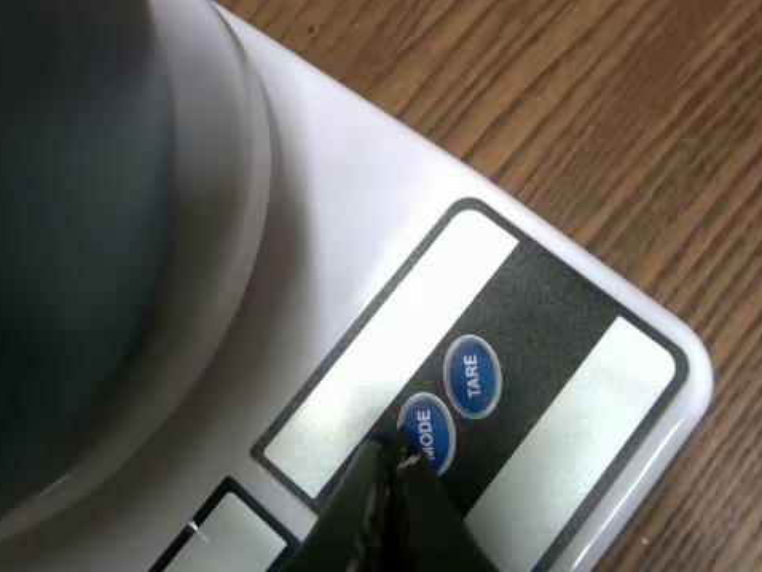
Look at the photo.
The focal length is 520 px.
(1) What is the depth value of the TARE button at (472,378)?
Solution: 10.0cm
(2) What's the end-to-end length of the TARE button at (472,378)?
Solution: 1.6cm
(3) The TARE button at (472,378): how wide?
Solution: 1.1cm
